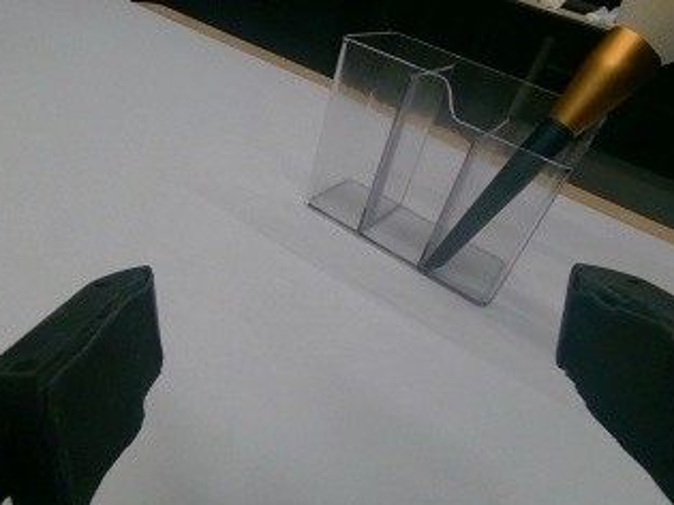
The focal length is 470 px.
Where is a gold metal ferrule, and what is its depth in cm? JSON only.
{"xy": [623, 63], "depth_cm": 21.0}
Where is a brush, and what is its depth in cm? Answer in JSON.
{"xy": [666, 28], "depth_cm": 19.9}
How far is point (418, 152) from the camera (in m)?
0.23
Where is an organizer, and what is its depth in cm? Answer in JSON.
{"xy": [431, 116], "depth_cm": 22.4}
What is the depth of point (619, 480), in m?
0.18
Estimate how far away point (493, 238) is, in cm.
23.1
